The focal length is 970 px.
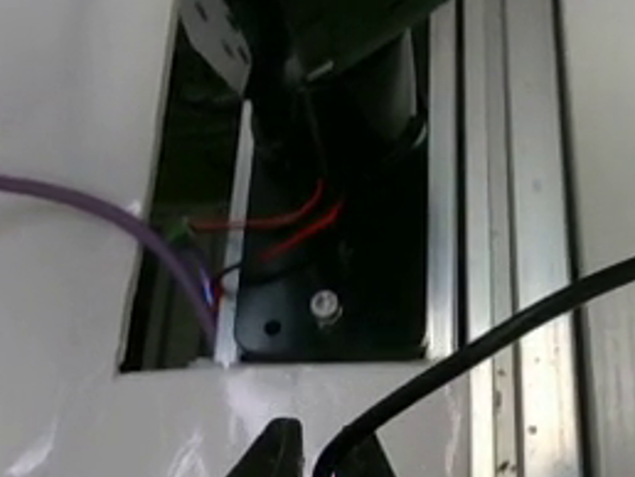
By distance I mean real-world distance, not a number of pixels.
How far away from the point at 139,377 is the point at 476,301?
0.413 feet

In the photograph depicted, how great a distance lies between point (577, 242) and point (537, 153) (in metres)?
0.045

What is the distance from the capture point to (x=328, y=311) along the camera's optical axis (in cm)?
34.9

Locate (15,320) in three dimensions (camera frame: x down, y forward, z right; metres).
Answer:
(0.032, 0.375, -0.116)

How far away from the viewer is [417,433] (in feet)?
1.041

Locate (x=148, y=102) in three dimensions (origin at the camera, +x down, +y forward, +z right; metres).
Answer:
(-0.057, 0.421, -0.071)

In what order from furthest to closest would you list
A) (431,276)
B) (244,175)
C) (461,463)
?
(244,175) → (431,276) → (461,463)

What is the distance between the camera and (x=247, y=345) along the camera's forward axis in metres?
0.349

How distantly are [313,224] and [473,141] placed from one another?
76 mm

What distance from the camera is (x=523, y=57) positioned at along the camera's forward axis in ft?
1.347

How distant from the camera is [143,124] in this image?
0.416 m

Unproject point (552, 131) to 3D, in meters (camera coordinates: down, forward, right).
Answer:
(-0.042, 0.388, 0.094)

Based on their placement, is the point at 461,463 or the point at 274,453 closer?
the point at 274,453

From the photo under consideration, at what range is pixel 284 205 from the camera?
0.378 m

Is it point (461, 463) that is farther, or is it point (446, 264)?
point (446, 264)

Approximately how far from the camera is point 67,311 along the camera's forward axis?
14.73 inches

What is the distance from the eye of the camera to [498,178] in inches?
15.05

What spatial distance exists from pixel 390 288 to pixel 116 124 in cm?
14.6

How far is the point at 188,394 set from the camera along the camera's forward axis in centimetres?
34.2

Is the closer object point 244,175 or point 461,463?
point 461,463

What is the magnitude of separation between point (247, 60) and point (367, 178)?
0.310 ft

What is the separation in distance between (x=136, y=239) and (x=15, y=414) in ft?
0.268

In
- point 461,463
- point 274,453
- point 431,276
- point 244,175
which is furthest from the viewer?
point 244,175
